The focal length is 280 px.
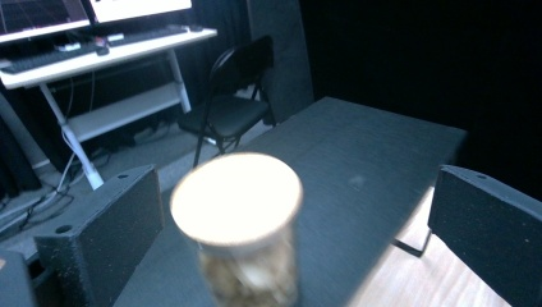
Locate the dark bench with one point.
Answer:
[358, 154]

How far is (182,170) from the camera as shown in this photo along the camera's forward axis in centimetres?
187.3

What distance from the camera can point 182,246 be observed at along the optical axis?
0.463m

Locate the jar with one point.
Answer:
(239, 224)

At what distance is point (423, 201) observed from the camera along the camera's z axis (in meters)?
0.524
